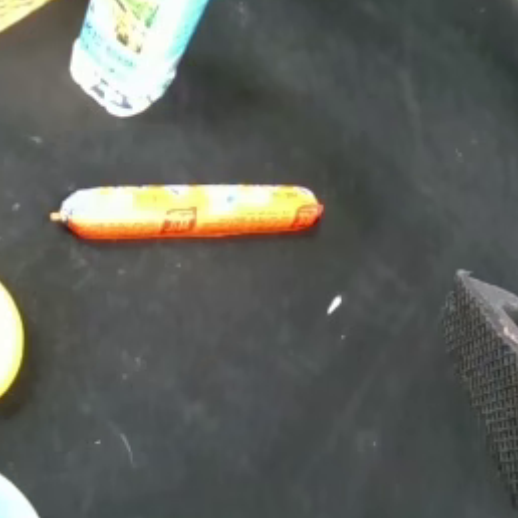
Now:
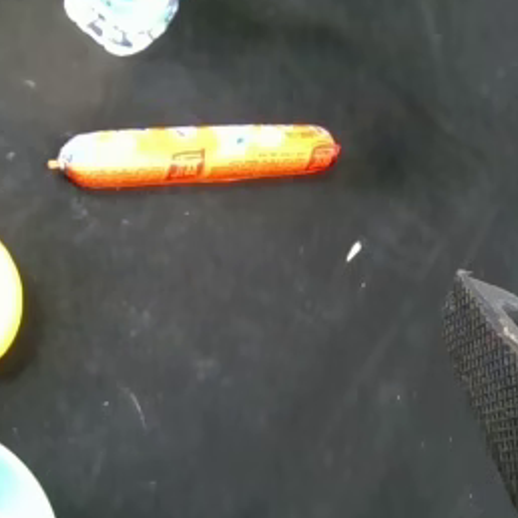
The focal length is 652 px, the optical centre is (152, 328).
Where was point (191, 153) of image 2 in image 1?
[184, 210]
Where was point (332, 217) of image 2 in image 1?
[314, 272]
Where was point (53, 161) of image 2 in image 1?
[55, 213]
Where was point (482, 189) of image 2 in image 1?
[456, 249]
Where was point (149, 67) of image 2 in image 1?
[147, 128]
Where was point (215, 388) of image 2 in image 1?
[201, 430]
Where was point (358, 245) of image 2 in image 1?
[338, 299]
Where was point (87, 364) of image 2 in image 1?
[81, 404]
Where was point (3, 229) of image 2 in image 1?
[6, 276]
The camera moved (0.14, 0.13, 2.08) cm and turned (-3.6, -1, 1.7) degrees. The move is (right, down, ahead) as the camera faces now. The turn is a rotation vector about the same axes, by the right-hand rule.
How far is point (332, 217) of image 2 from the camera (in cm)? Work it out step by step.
In image 1: (314, 272)
Lens distortion: small
With the camera's turn undone = (314, 272) rotated by (3.6, 1, -1.7) degrees = (325, 225)
Shift in y = 225 - 217 = 8 px, too small to triangulate
Depth by eye ≈ 38.3 cm
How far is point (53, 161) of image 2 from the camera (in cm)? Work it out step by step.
In image 1: (55, 213)
Lens distortion: small
With the camera's turn undone = (55, 213) rotated by (3.6, 1, -1.7) degrees = (61, 173)
Shift in y = 173 - 161 = 12 px
Pixels from centre = 173 - 328 = -155 px
Depth = (focal length × move down - pixels from centre × move ahead) / shift = (652 × 0.13 - (-155) × 2.08) / 12 = (84.76 - (-322.4)) / 12 = 407.16 / 12 = 33.9 cm
